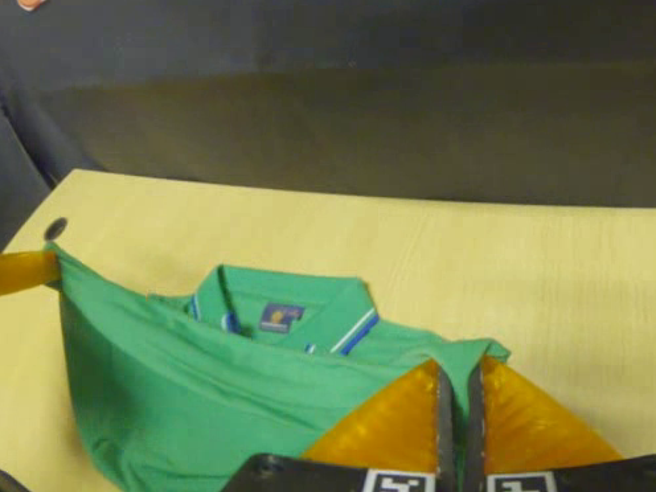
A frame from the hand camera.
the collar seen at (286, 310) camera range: 351 mm
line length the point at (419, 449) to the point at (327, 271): 282 mm
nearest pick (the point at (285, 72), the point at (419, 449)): The point at (419, 449)
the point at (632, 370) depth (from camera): 220 mm
